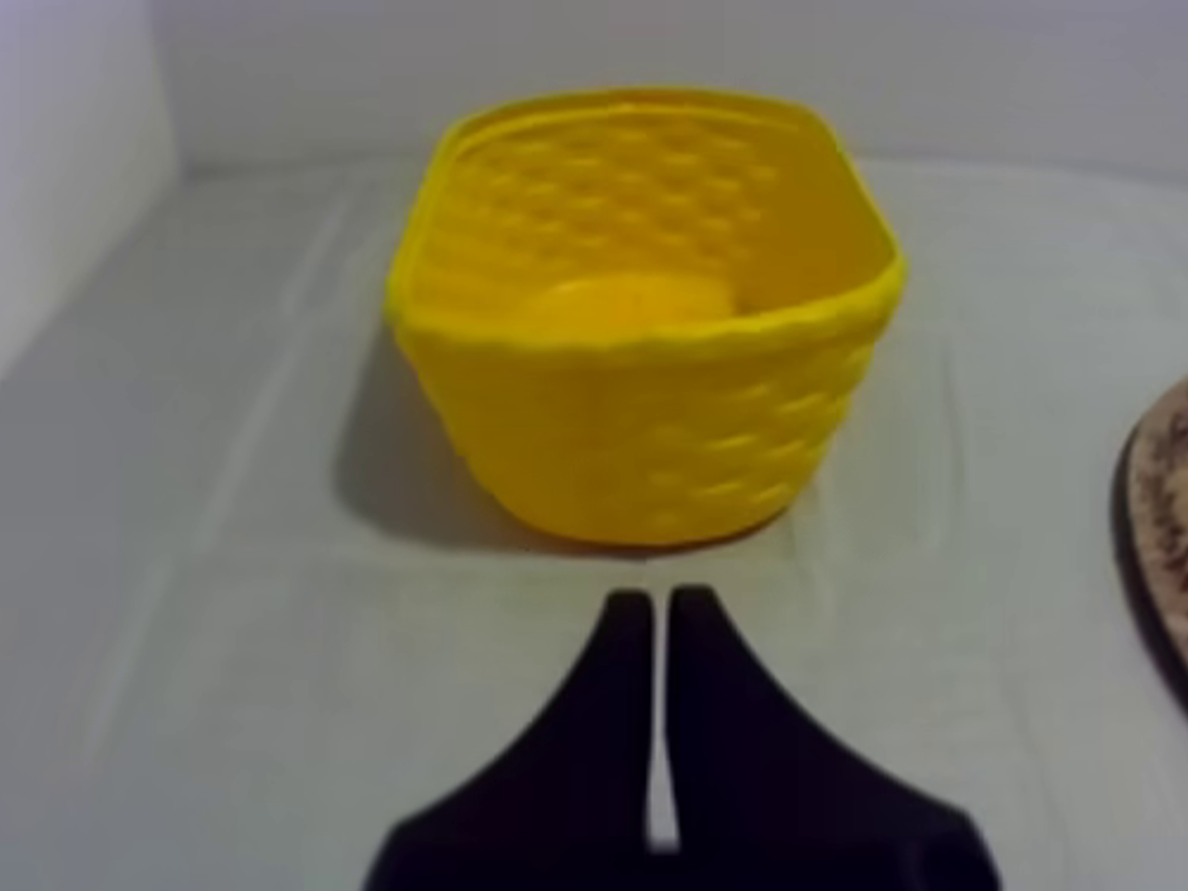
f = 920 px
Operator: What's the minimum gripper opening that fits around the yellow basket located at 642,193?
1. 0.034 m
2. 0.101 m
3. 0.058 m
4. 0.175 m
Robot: 4. 0.175 m
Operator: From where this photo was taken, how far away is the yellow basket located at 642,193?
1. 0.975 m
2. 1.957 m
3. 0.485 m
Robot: 3. 0.485 m
